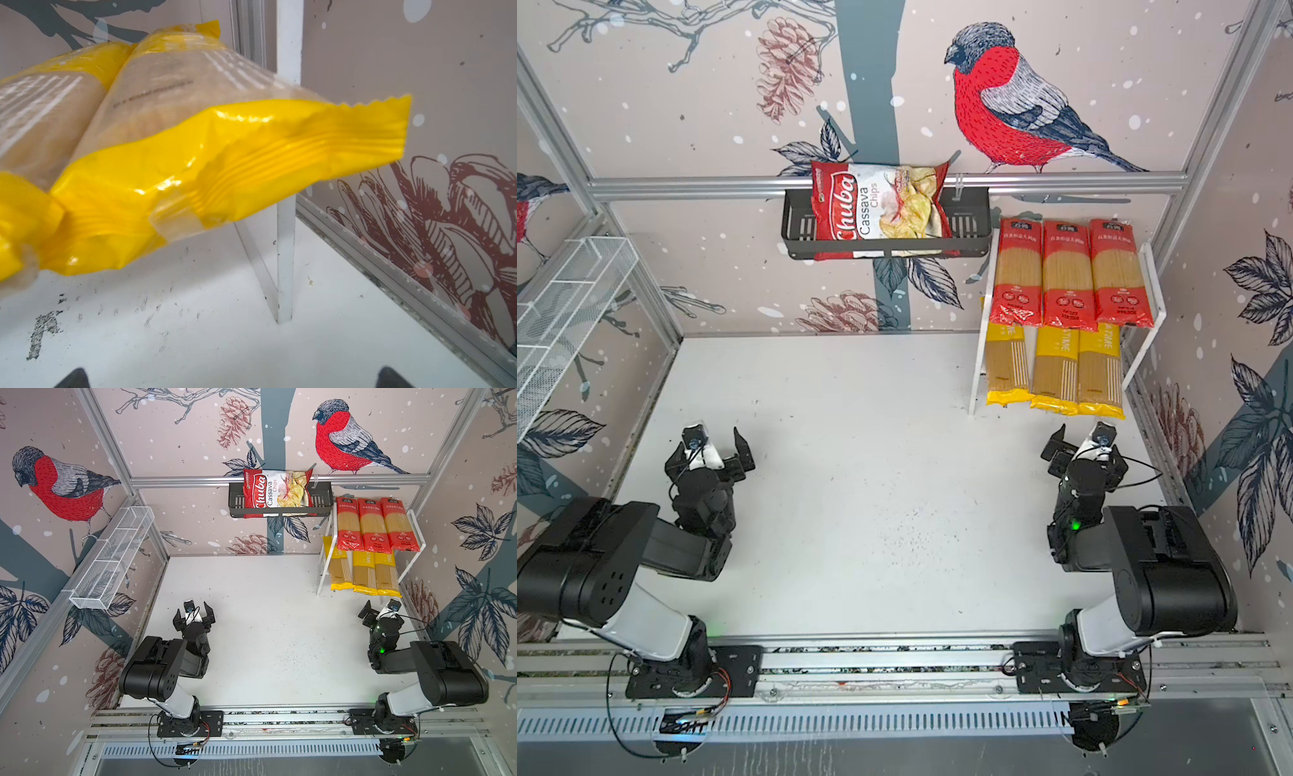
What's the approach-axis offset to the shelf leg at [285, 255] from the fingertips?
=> about 10.1 cm
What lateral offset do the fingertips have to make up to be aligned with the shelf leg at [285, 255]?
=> right: 3.7 cm
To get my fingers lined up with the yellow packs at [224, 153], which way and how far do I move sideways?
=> left: 0.1 cm
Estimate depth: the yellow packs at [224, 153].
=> about 6.6 cm
